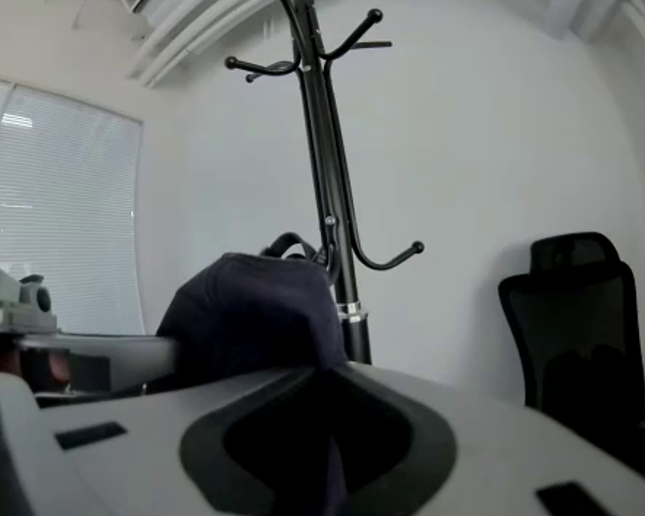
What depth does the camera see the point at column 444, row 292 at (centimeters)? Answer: It's 78.2 cm away.
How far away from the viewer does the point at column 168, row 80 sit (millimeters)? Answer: It's 1447 mm away.
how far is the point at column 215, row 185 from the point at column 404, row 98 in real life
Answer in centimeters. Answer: ~115.5 cm
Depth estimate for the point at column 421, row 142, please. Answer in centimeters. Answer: 78.4 cm.
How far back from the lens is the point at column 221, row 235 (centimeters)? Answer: Looks like 123.1 cm.
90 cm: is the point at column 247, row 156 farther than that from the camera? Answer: Yes.
